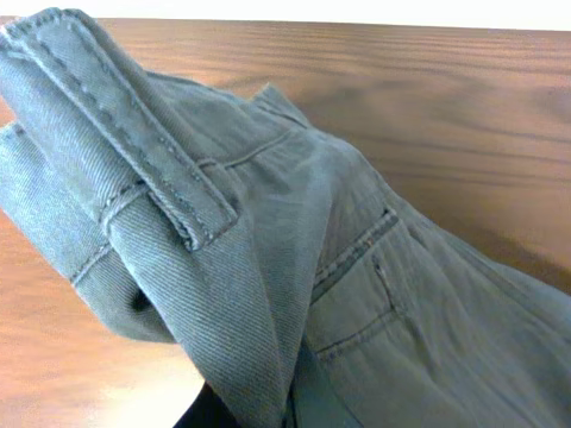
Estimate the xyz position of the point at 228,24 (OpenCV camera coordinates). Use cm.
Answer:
(-5.5, -18.4, 36.9)

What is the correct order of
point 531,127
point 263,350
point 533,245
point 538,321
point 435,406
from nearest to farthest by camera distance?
point 263,350
point 435,406
point 538,321
point 533,245
point 531,127

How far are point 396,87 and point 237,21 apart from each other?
0.540 feet

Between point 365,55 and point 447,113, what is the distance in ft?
0.301

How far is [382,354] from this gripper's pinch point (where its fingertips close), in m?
0.174

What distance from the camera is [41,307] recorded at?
29.8 centimetres

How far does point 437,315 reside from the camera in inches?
10.72

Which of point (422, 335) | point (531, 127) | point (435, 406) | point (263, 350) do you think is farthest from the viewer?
point (531, 127)

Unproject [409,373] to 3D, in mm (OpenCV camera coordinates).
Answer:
(78, 100, 246)

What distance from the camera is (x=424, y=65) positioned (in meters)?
0.358

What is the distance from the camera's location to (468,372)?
26.1 centimetres

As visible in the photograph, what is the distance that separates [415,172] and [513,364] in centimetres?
15.7

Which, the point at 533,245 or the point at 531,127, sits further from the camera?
the point at 531,127

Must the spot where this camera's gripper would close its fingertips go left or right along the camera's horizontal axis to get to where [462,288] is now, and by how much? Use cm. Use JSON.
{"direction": "right", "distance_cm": 13.4}

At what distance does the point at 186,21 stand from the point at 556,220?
372mm

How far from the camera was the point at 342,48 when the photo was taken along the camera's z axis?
36.3 cm

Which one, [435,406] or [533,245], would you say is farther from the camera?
[533,245]

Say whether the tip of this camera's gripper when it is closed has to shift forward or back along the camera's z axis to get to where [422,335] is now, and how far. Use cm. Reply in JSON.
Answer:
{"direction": "forward", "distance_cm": 16.8}

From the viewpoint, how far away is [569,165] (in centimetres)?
33.1

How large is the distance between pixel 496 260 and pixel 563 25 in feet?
0.759

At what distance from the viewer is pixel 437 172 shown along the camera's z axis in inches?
12.98

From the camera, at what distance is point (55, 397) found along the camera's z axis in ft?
0.921

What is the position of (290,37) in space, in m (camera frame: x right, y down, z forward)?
(0.005, -0.168, 0.366)

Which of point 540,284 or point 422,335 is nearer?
point 422,335

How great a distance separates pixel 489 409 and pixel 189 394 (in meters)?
0.204

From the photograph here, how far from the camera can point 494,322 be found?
0.932 feet

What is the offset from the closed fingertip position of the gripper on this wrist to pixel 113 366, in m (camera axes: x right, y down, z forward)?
(-0.126, 0.082, 0.192)
